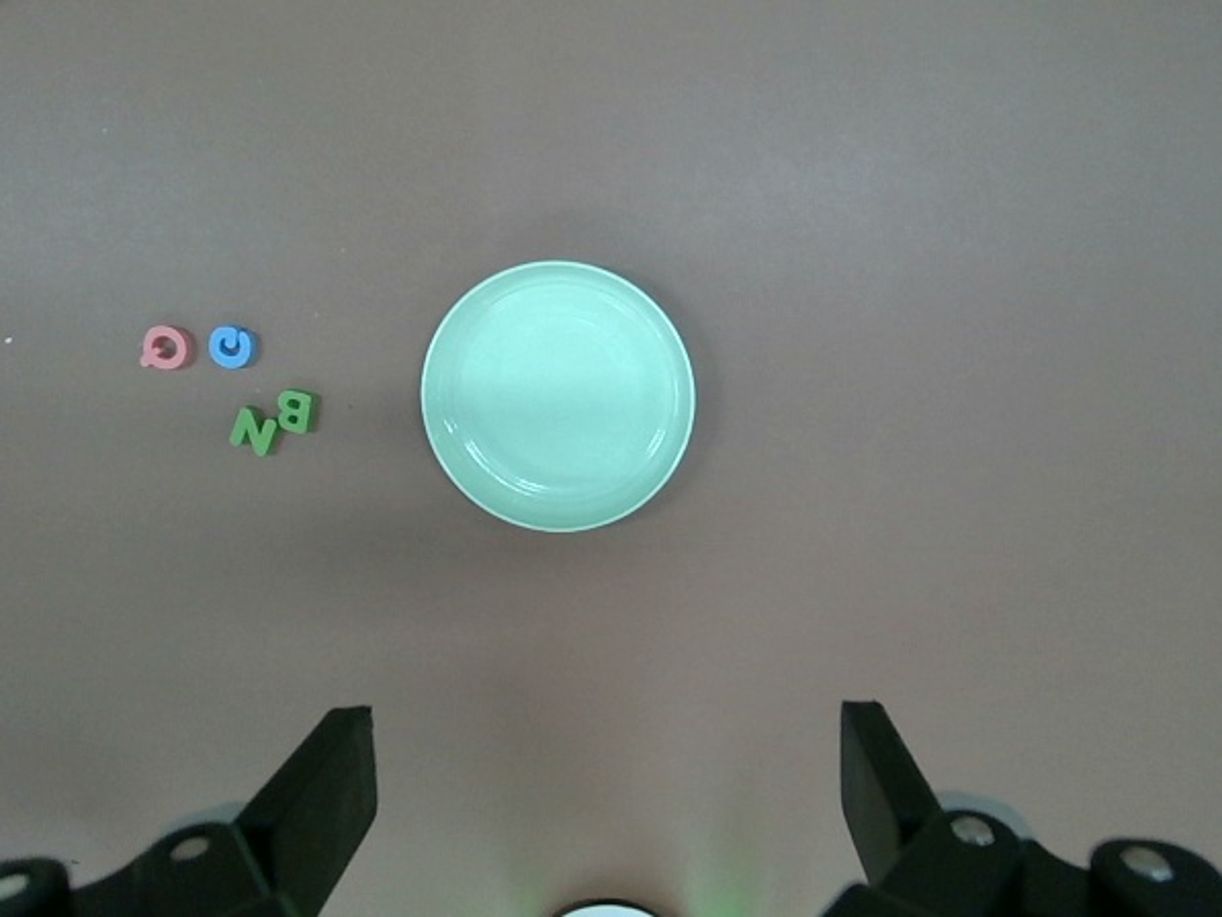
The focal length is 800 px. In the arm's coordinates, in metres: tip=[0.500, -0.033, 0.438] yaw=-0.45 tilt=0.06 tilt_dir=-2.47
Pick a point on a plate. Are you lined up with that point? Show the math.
Plate: at (557, 394)
Going straight down, the gripper lands at: (655, 409)
Gap right in the picture: about -0.073 m
Gap up in the picture: about 0.011 m
Picture right, in the arm's axes = (cos(yaw), sin(yaw)) = (cos(-0.45), sin(-0.45)) = (0.900, -0.435)
Picture up, in the arm's axes = (-sin(yaw), cos(yaw)) = (0.435, 0.900)
Move = gap right * picture right + gap up * picture up = -0.073 * (0.900, -0.435) + 0.011 * (0.435, 0.900) = (-0.061, 0.042) m
Target = tip + move = (0.500, -0.033) + (-0.061, 0.042) = (0.439, 0.009) m
Length of the move = sqrt((-0.061)^2 + 0.042^2) = 0.074 m
Lined up (within 0.02 m)? 0.074 >= 0.02, so no
